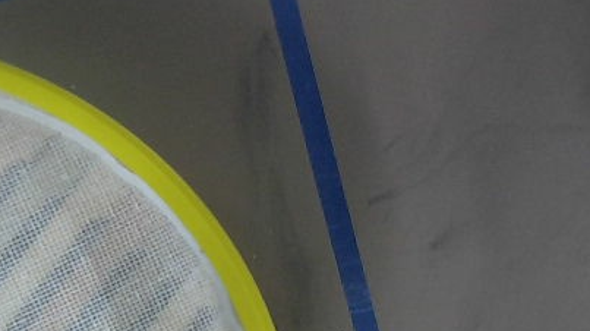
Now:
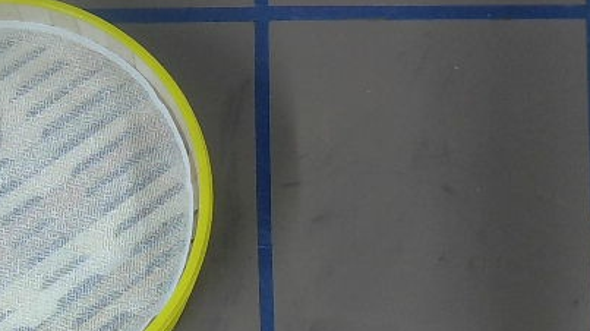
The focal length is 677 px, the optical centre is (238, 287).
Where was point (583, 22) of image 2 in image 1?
out of view
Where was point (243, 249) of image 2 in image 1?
[328, 323]
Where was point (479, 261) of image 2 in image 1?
out of view
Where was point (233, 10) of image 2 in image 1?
out of view
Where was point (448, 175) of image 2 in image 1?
out of view
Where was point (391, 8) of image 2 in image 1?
out of view
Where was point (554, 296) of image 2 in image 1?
out of view
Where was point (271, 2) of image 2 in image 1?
out of view
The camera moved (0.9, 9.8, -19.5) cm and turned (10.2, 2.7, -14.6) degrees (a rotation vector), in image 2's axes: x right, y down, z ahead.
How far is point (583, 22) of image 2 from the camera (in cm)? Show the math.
Match in image 1: out of view, so can't triangulate
Estimated depth: about 47.8 cm
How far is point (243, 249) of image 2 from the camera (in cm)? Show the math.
Match in image 1: (328, 323)
Lens distortion: small
Corrected for the turn = (328, 323) rotated by (-10.2, -2.7, 14.6) degrees = (270, 463)
Shift in y = 463 - 249 = 214 px
Pixels from centre = 463 - 287 = 176 px
Depth = (focal length * move down - pixels from centre * move ahead) / shift = (677 * 9.8 - 176 * (-19.5)) / 214 = (6634.6 - (-3432)) / 214 = 10066.6 / 214 = 47.0 cm
